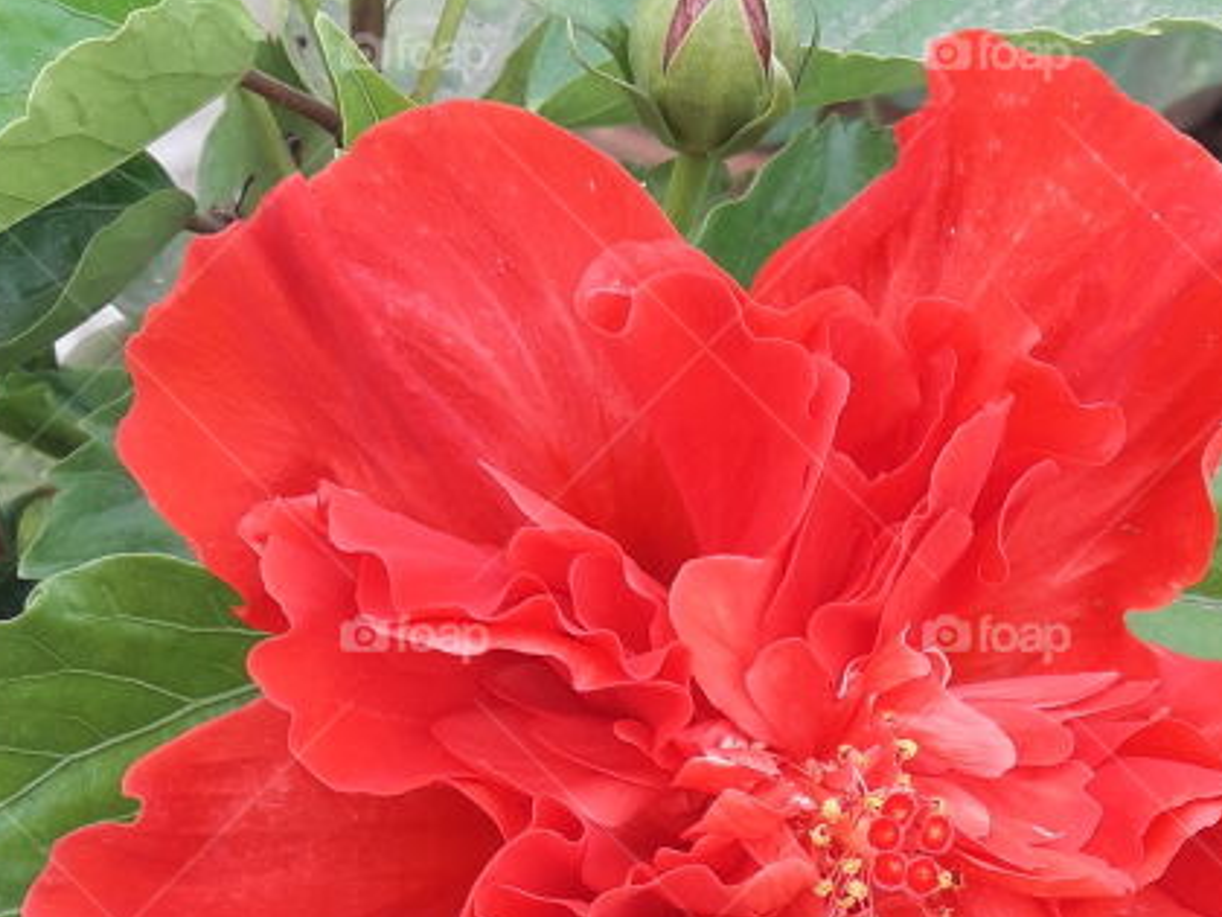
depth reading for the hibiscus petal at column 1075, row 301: 14.6 inches
